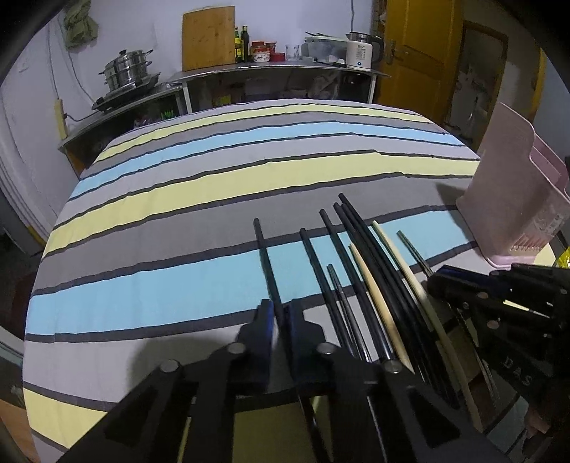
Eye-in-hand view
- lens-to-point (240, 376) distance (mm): 69
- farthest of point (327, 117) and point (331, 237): point (327, 117)
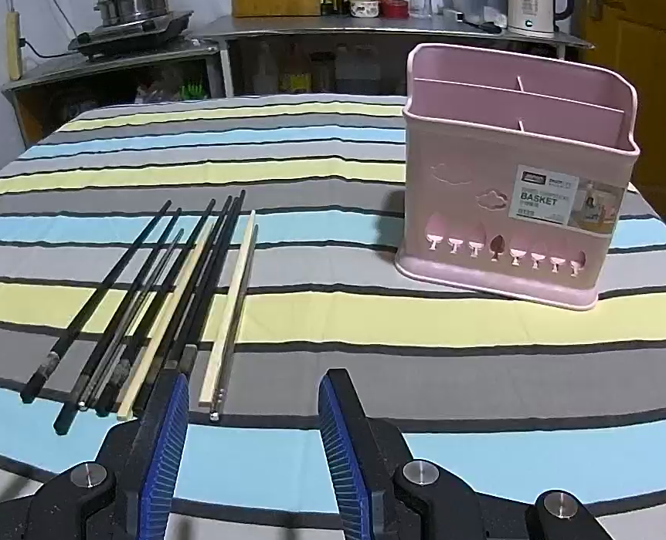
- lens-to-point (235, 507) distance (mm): 183
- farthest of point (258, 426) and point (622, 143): point (622, 143)
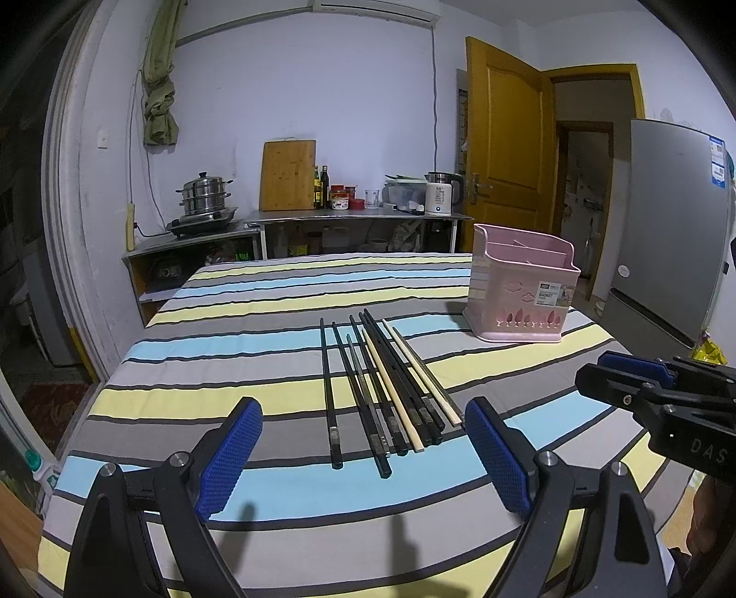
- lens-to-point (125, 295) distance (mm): 1003
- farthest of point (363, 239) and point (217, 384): point (363, 239)
